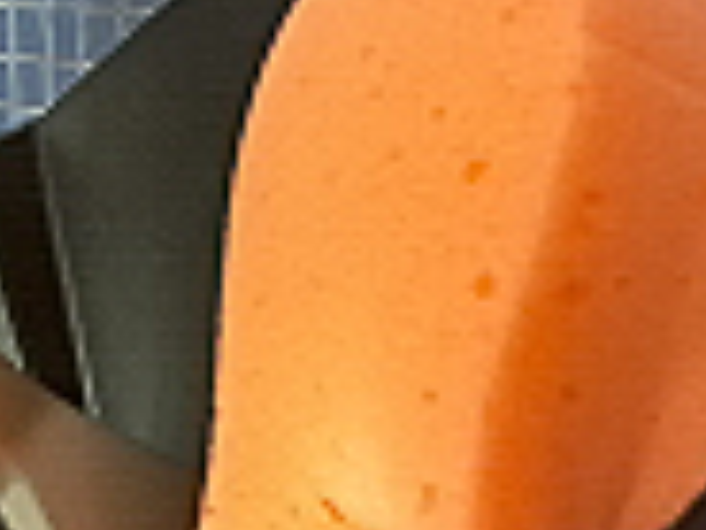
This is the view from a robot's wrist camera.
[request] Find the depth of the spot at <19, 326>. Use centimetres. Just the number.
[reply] 36.0
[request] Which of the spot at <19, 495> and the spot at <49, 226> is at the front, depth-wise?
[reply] spot at <19, 495>
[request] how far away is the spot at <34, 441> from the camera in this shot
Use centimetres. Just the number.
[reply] 17.2
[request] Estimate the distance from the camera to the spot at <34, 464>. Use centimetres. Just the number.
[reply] 16.9
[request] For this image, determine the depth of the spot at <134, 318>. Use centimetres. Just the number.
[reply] 35.1
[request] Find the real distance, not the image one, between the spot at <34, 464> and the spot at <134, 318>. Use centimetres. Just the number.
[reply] 18.6
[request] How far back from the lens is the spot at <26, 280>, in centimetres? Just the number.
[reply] 37.2
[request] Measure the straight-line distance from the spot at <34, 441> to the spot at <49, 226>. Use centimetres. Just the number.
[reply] 24.8
